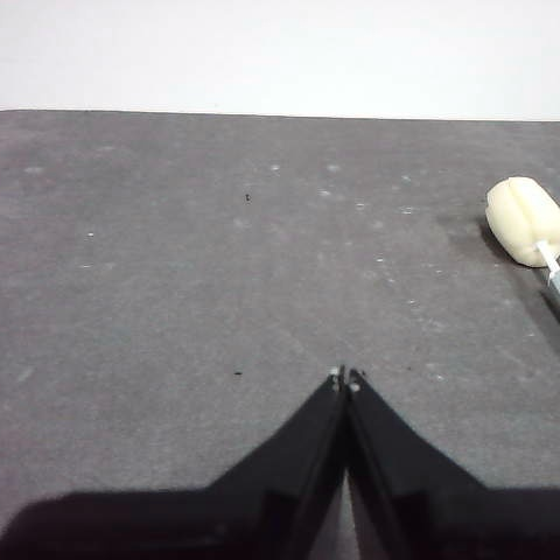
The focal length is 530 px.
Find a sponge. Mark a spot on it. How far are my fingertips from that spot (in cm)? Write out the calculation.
Where the fingertips would meet: pixel (344, 387), depth ≈ 13.3 cm
Sponge: pixel (524, 216), depth ≈ 40.5 cm
Ahead = object depth - fingertip depth = 40.5 - 13.3 = 27.2 cm
Right of the fingertips ≈ 13.7 cm
Down from the fingertips ≈ -7.6 cm
Straight-line distance = sqrt(ahead^2 + right^2 + down^2) = sqrt(27.2^2 + 13.7^2 + (-7.6)^2) = 31.4 cm
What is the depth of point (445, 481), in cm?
8.0
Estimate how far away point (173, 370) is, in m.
0.301
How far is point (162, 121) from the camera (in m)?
0.676
